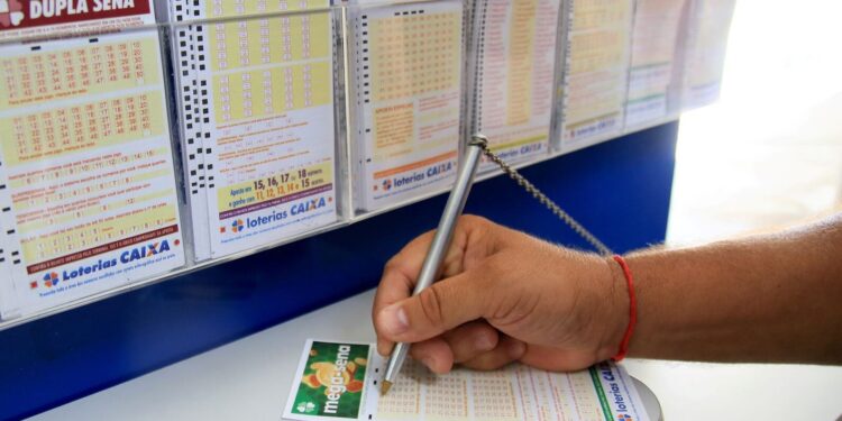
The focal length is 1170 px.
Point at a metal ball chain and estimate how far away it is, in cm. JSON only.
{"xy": [541, 197], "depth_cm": 62.0}
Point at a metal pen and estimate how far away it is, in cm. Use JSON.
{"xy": [439, 245], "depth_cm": 59.2}
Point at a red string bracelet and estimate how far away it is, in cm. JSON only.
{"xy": [631, 310], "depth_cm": 58.8}
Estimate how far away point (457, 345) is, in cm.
58.5
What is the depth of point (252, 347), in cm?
62.2
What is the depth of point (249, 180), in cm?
57.6
